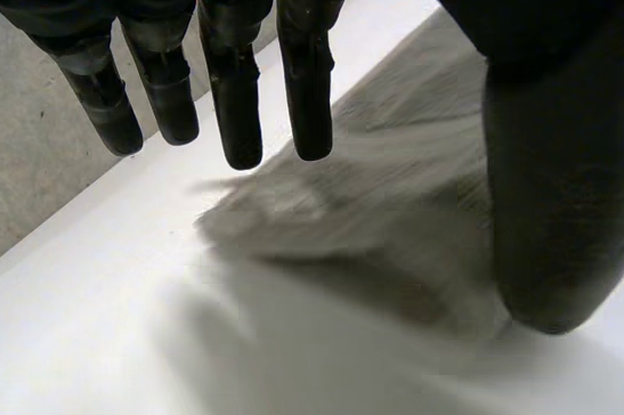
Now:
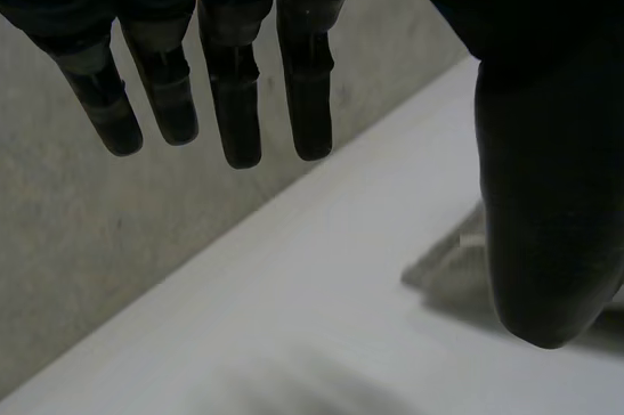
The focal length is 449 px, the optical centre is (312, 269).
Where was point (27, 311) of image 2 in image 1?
out of view
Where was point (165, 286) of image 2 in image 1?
[101, 182]
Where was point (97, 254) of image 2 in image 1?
[21, 150]
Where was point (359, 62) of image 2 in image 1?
out of view
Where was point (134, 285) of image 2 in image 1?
[67, 184]
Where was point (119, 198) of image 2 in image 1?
[37, 86]
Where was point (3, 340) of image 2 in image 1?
out of view
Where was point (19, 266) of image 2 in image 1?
out of view
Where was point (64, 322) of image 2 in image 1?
out of view
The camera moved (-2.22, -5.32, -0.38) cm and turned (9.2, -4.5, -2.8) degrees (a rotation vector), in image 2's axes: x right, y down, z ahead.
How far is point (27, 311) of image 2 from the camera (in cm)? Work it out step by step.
Same point in image 1: out of view, so can't triangulate
Depth ≈ 57.0 cm
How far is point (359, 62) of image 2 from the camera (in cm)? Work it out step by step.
Same point in image 1: out of view, so can't triangulate
Depth ≈ 76.5 cm
